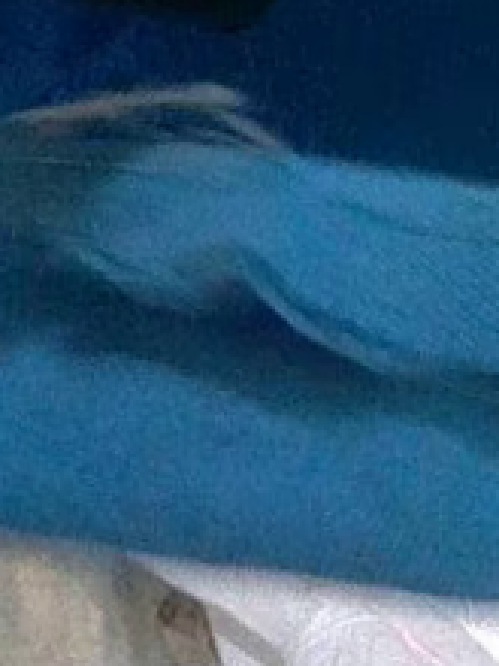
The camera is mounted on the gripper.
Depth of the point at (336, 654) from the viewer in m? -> roughly 0.605 metres
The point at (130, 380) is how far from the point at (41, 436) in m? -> roughly 0.009 metres
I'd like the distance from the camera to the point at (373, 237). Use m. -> roughly 0.084 metres
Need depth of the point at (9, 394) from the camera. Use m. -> roughly 0.092 metres
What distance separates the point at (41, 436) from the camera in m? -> roughly 0.091 metres
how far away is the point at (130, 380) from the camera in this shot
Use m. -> roughly 0.090 metres
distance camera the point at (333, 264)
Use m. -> roughly 0.085 metres
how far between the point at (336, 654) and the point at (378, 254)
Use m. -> roughly 0.555 metres
